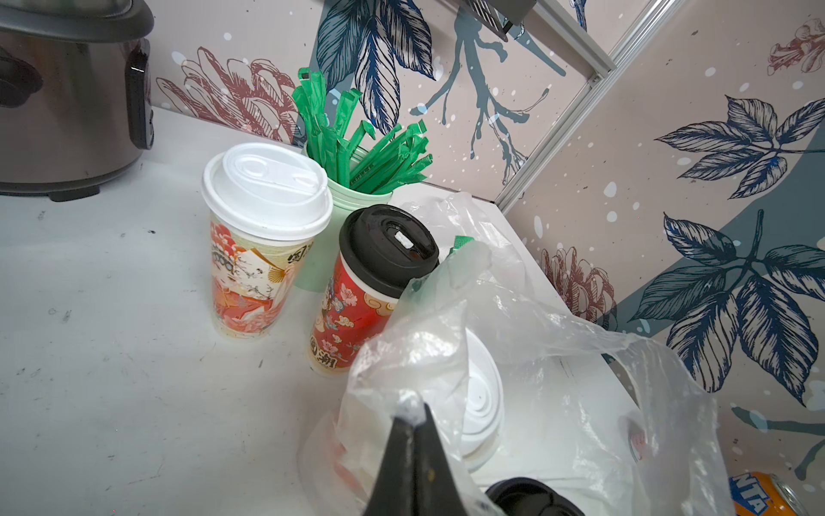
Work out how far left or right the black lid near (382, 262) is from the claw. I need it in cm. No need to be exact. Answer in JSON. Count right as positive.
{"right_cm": -2}
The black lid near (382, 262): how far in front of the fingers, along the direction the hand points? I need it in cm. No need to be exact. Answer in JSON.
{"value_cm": 12}
